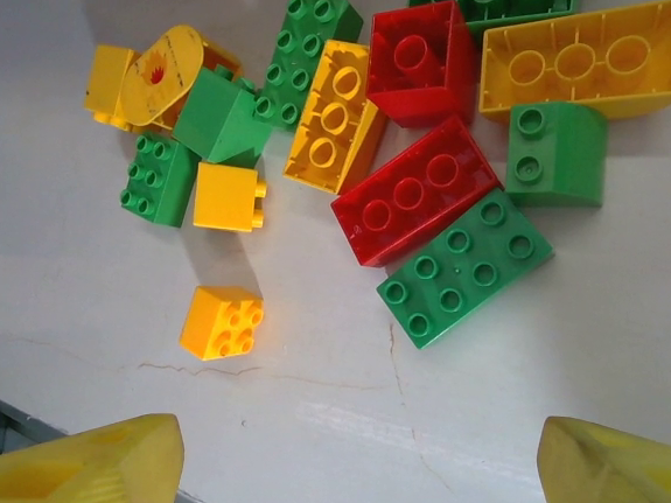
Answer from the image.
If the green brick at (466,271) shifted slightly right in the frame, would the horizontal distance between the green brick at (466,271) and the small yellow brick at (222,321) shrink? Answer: no
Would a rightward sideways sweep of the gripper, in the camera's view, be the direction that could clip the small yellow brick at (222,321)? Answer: no
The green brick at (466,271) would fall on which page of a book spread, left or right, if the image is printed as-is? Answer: right
